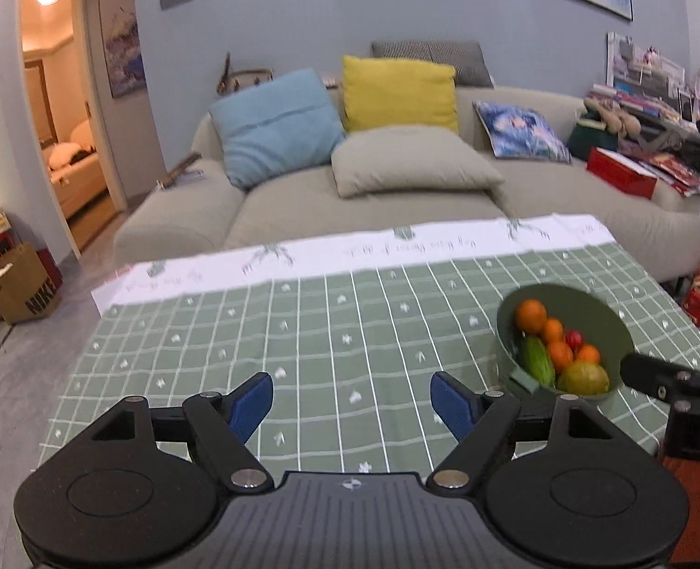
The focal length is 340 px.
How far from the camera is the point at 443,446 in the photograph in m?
0.338

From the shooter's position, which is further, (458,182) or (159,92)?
(159,92)

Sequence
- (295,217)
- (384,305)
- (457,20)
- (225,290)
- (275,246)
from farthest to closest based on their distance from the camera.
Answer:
1. (457,20)
2. (295,217)
3. (275,246)
4. (225,290)
5. (384,305)

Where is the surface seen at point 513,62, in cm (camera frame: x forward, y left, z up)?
(127.2, -78.6, 108.5)

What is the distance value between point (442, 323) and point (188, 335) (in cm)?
40.6

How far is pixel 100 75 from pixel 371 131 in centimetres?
250.1

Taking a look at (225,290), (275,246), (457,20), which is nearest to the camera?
(225,290)

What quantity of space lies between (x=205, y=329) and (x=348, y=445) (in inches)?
12.35

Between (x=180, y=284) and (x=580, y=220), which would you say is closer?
(x=180, y=284)

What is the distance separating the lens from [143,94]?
1.993m

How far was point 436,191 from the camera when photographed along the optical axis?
87.7 centimetres

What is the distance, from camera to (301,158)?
1.102 meters

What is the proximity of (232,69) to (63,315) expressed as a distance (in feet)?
4.901

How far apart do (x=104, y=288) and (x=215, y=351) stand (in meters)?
0.448

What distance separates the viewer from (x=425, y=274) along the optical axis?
0.601 meters

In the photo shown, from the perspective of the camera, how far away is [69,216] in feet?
8.103

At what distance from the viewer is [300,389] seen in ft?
1.384

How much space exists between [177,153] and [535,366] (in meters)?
1.677

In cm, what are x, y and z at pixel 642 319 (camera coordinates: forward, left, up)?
(43.9, -51.2, -5.6)

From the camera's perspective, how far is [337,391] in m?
0.416

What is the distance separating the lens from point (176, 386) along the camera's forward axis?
0.433 meters

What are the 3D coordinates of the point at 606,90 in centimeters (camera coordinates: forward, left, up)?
(119.4, -131.9, 102.3)

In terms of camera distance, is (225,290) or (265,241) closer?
(225,290)
